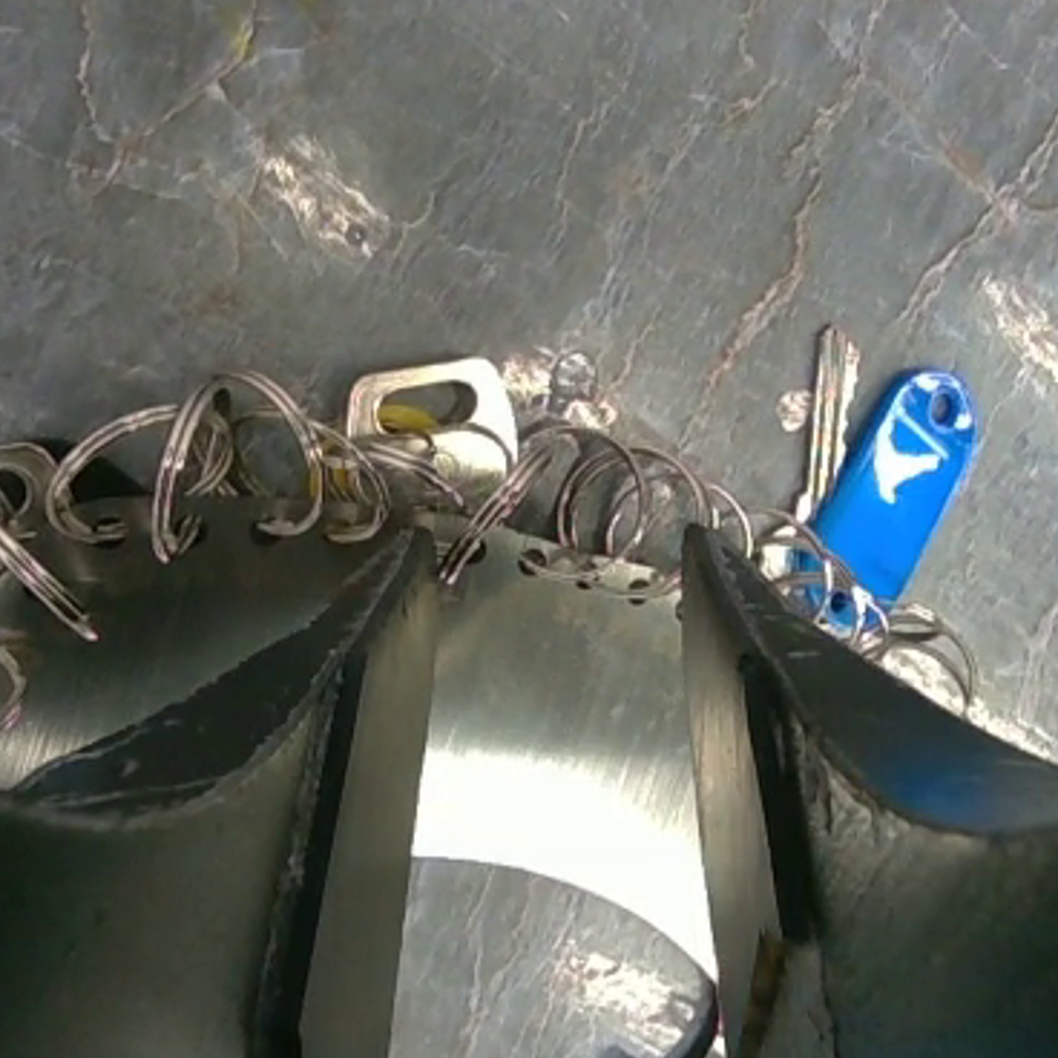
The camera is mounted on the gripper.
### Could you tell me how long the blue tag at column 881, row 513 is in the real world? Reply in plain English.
Around 39 mm long.

